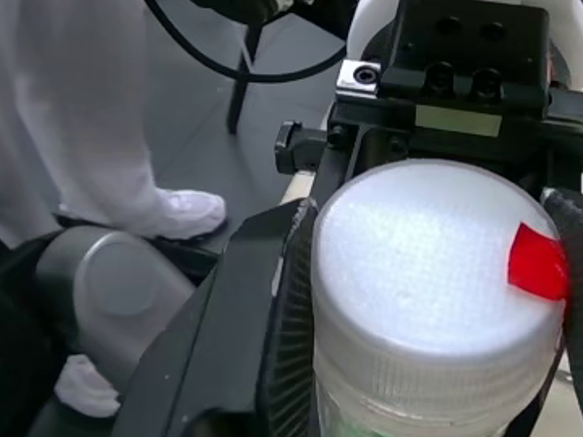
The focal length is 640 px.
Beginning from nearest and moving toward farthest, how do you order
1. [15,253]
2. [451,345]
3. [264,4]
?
1. [451,345]
2. [264,4]
3. [15,253]

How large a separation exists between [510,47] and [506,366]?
6.6cm

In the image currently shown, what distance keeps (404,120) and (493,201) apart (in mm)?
45

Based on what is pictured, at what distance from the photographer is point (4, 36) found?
79.9 centimetres

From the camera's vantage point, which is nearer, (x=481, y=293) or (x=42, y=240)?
(x=481, y=293)

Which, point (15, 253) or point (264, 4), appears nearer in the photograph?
point (264, 4)

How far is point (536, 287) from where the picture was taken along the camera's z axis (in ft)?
0.27

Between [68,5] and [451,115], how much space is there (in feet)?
2.60

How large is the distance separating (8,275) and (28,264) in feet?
0.05

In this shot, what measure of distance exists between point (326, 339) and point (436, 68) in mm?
64

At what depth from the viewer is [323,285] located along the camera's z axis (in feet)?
0.28

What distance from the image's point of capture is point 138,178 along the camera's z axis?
0.99 metres

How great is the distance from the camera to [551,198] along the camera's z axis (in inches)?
3.51

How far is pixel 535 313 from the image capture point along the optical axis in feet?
0.26

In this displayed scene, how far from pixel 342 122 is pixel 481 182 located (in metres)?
0.04

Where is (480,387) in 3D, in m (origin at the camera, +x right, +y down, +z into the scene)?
(0.027, 0.024, 0.089)

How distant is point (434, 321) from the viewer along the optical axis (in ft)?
0.26

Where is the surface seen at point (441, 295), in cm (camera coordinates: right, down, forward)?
(1.9, 1.0, 8.1)

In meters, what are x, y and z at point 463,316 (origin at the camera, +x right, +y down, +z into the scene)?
(0.022, 0.012, 0.080)

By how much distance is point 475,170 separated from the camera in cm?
10.6

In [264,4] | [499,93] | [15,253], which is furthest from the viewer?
[15,253]

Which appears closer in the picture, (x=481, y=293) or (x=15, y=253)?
(x=481, y=293)

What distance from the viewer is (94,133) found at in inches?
36.38
